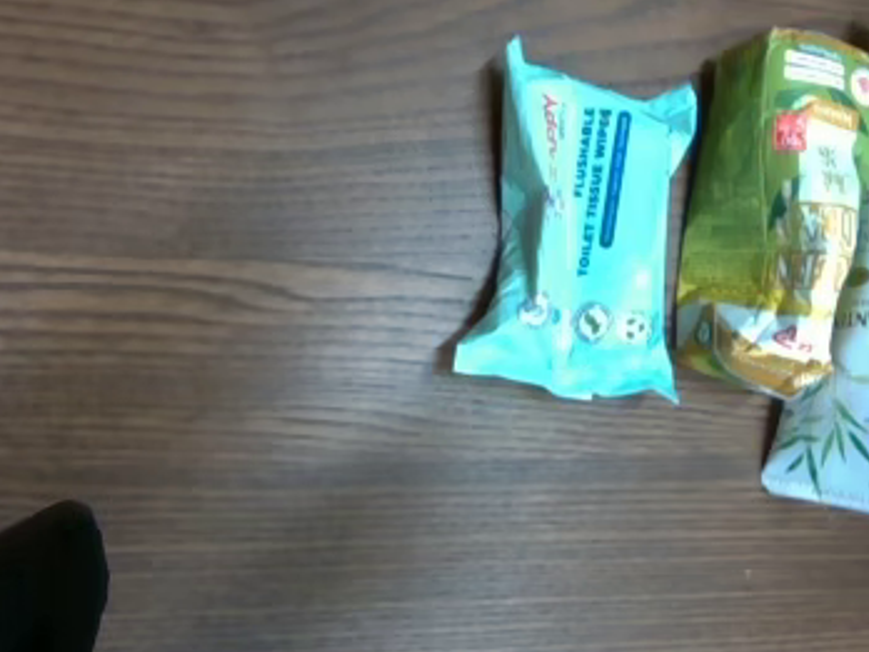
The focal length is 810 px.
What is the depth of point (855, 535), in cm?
33.3
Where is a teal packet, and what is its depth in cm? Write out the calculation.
Location: (565, 335)
Edge pixels: (562, 396), (613, 93)
Apparent size = sqrt((613 - 562)**2 + (396 - 93)**2) = 307 px
Real size ~ 11.0 cm
Distance = focal length * real size / apparent size = 810 * 11.0 / 307 = 29.0 cm
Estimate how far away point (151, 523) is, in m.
0.272
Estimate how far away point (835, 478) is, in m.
0.298
